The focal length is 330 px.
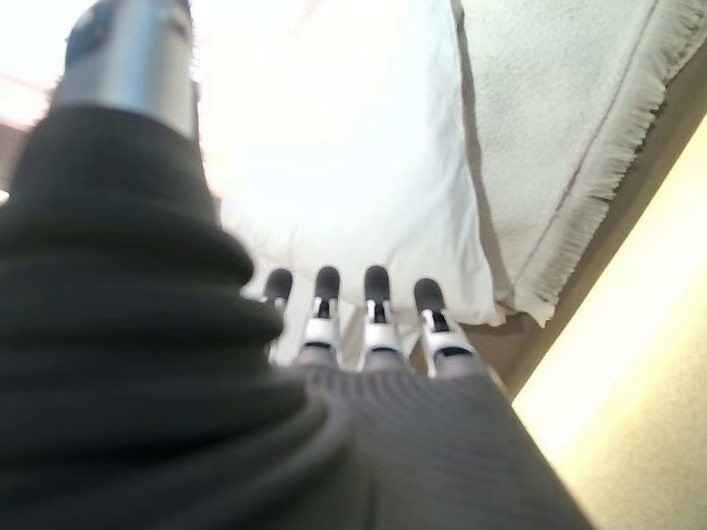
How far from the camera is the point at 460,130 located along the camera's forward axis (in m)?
0.468

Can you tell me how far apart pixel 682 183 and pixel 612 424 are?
1.325 ft

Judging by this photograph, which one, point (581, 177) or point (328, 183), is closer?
point (581, 177)

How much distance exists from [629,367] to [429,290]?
64.9cm

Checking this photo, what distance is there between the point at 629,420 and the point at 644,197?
36.5 centimetres

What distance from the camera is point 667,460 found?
476mm

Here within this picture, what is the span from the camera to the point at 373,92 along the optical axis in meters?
0.565

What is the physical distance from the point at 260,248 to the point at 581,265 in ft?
2.028

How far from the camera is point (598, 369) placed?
1.926 feet

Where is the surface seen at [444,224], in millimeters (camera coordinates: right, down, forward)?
(175, -64, 465)

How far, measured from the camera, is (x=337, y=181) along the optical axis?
0.602m

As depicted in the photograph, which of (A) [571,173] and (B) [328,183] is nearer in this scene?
(A) [571,173]

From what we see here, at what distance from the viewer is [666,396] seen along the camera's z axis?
1.638ft

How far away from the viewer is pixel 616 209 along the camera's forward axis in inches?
17.86

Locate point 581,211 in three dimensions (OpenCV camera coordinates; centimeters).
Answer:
(36.5, -8.2, 45.4)

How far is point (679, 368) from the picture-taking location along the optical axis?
494 mm

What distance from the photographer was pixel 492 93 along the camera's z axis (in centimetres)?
47.3

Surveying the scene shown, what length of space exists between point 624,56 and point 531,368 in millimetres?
458

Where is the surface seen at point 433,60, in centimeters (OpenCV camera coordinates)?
(16.8, -31.3, 48.6)

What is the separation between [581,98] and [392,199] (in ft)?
0.908
